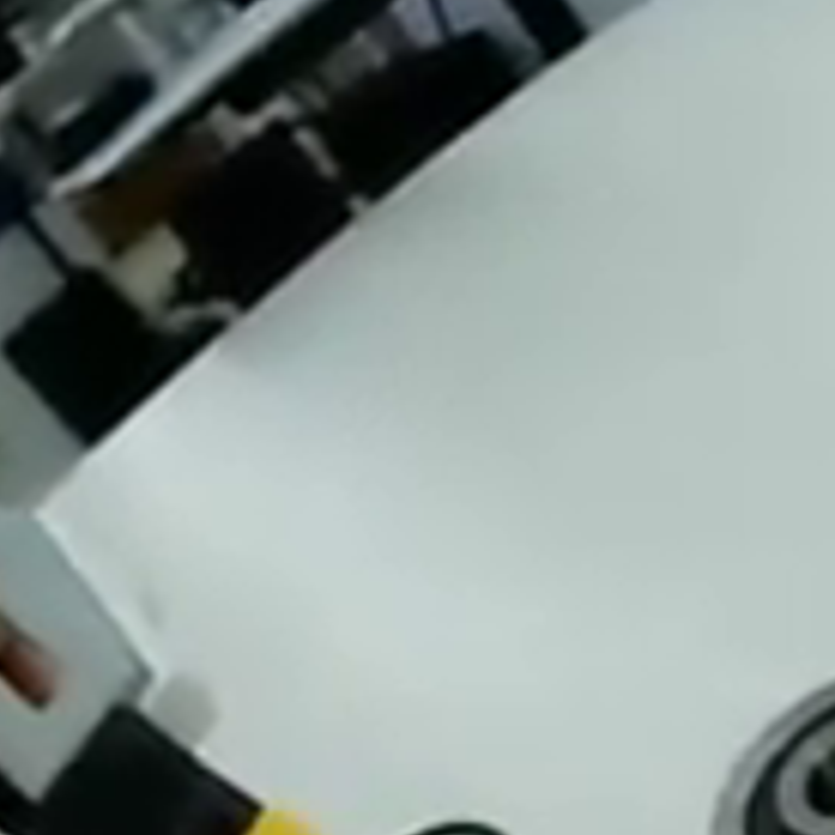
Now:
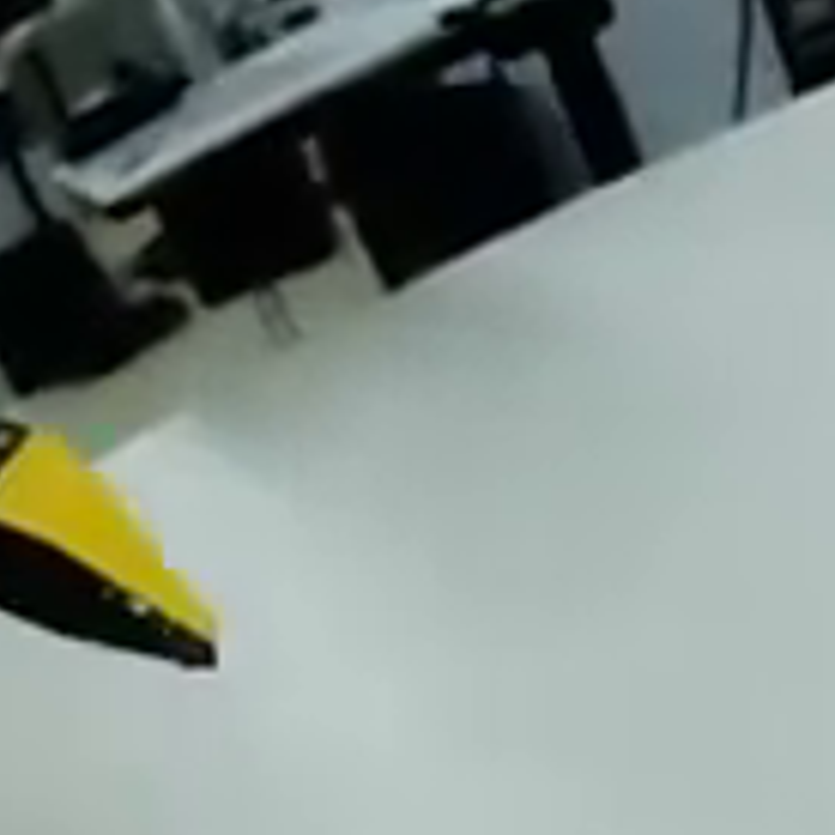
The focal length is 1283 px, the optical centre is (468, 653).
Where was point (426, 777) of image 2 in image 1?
[458, 541]
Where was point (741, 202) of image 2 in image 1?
[685, 38]
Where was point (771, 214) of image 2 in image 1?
[710, 40]
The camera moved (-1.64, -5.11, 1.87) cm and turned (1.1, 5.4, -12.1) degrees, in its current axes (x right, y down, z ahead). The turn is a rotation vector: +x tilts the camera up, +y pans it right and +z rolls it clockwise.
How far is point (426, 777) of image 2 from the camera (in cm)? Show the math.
Match in image 1: (458, 541)
Lens distortion: small
With the camera's turn undone = (458, 541) rotated by (-1.1, -5.4, 12.1) degrees = (359, 553)
Shift in y = 553 − 777 = -224 px
Pixels from centre = 553 − 653 = -100 px
Depth = (focal length × move down − pixels from centre × move ahead) ÷ shift = (1283 × (-5.11) − (-100) × 1.87) ÷ (-224) = (-6556.13 − (-187)) ÷ (-224) = -6369.13 ÷ (-224) = 28.4 cm
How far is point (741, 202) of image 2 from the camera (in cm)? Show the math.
Match in image 1: (685, 38)
Lens distortion: too large to triangulate
Depth by eye ≈ 52.8 cm
